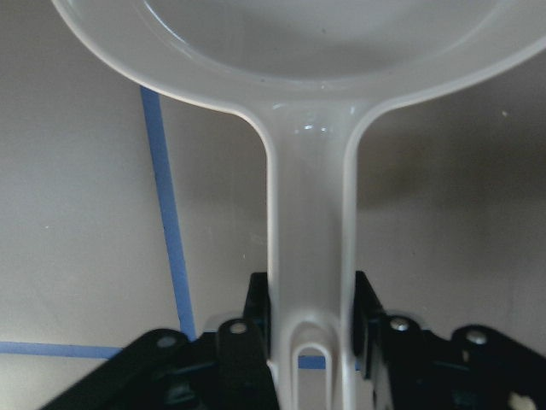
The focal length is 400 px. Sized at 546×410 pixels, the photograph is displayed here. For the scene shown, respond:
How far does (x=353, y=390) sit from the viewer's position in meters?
0.154

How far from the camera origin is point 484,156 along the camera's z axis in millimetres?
198

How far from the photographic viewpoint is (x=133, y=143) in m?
0.222

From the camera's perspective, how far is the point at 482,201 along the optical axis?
8.03 inches

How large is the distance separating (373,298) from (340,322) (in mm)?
27

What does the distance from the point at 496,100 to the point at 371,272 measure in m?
0.108

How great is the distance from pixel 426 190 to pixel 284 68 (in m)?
0.095

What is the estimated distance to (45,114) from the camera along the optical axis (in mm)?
224

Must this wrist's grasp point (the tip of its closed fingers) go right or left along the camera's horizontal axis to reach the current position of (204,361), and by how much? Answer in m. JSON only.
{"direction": "left", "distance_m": 0.031}

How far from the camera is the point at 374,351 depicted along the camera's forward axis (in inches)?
4.43

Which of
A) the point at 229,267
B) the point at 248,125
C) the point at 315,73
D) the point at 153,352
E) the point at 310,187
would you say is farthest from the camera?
the point at 229,267

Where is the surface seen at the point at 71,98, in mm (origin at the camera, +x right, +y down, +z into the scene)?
(-115, -57, 219)

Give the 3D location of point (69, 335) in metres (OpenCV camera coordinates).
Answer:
(-0.142, 0.089, 0.269)

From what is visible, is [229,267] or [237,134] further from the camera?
[229,267]

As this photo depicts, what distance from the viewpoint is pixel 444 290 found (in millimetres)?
221

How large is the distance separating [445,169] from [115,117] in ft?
0.582

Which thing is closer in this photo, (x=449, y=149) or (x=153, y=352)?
(x=153, y=352)

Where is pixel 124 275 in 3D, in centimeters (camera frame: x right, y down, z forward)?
(-9.6, 4.5, 24.8)

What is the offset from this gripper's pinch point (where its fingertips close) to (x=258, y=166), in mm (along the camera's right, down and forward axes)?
(-23, -58, 57)

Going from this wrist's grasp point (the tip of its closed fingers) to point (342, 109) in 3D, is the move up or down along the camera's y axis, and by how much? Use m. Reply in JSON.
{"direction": "up", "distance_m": 0.074}

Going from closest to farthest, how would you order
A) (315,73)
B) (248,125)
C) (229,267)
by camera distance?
(315,73)
(248,125)
(229,267)

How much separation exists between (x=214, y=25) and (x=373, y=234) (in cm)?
13.2

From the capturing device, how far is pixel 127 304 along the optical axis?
255mm

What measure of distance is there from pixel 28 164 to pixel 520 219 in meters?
0.275

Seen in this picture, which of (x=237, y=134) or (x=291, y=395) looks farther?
(x=237, y=134)

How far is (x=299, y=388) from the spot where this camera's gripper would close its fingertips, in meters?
0.123

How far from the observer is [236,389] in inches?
3.03
